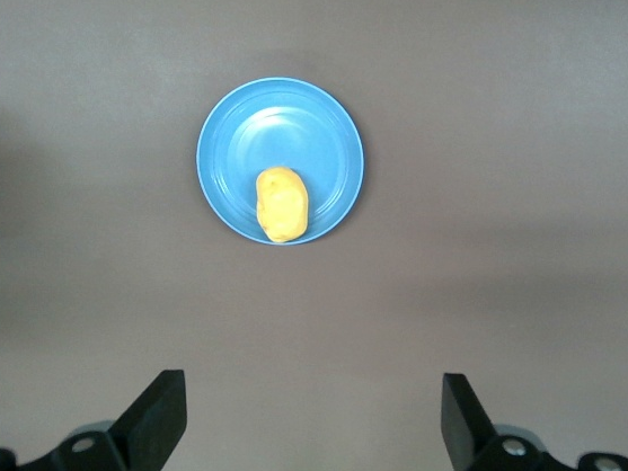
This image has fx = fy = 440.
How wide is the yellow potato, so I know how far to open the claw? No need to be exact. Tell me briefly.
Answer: Around 58 millimetres, I'd say.
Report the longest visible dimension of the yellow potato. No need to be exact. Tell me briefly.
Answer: close to 88 millimetres
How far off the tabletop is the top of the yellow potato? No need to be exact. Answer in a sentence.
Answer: It reaches 57 millimetres.
